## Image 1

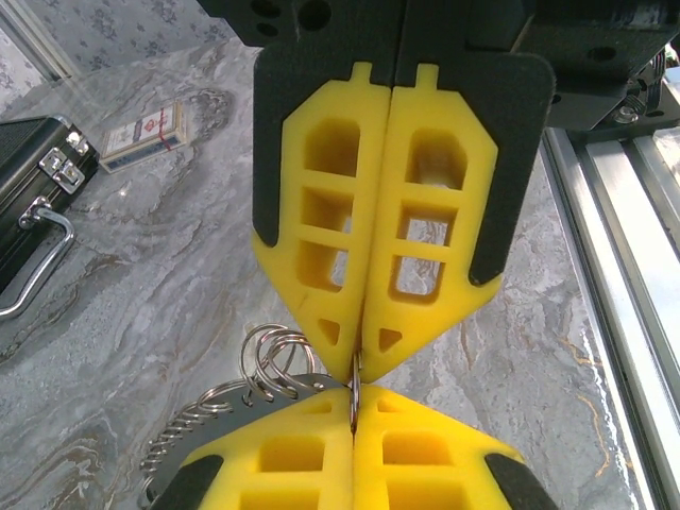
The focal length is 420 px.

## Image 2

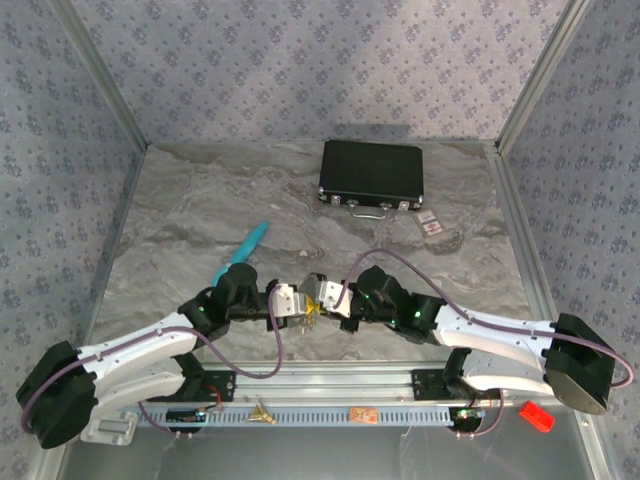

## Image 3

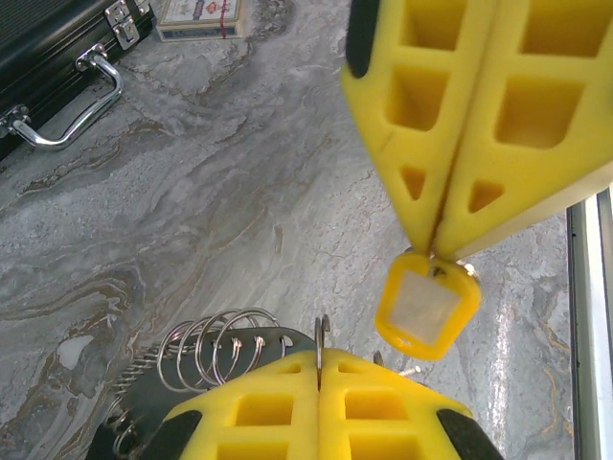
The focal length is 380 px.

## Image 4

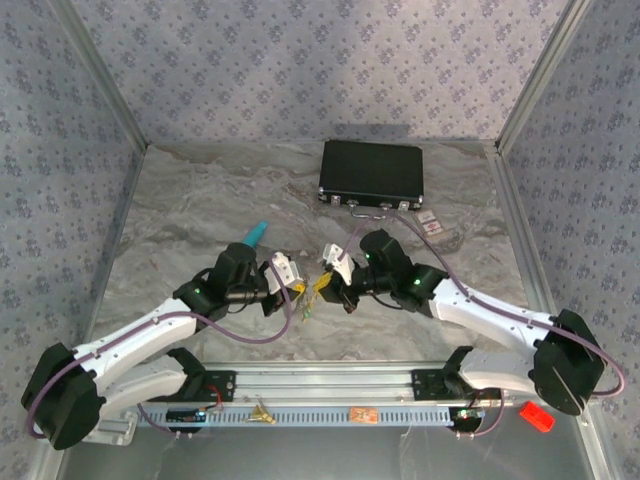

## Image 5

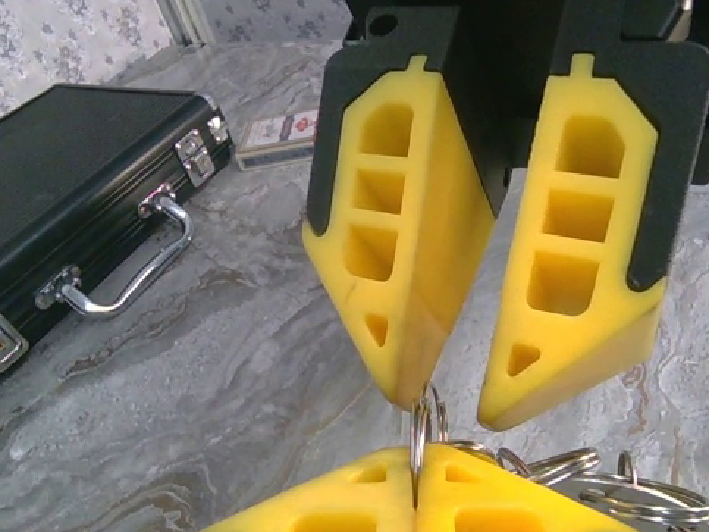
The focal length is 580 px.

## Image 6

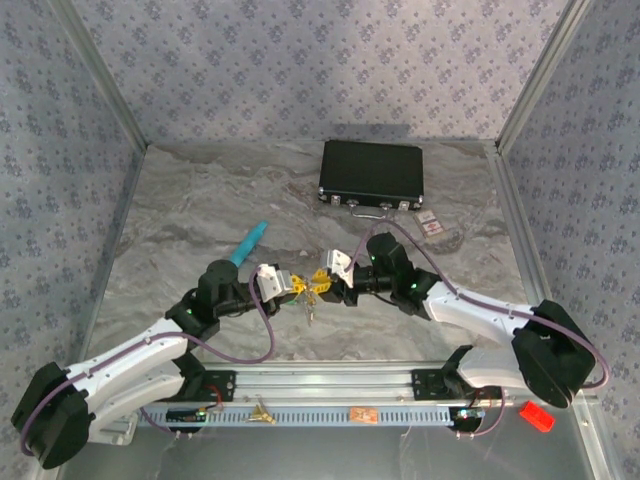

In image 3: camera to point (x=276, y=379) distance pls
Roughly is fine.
7 cm
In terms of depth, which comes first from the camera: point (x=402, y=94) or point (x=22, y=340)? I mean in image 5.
point (x=402, y=94)
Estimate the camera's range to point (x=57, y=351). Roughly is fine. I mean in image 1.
30 cm
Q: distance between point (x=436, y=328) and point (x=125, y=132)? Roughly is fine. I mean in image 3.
33 cm
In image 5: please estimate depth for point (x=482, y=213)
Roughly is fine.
14 cm
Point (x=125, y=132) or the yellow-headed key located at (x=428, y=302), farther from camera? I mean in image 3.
point (x=125, y=132)
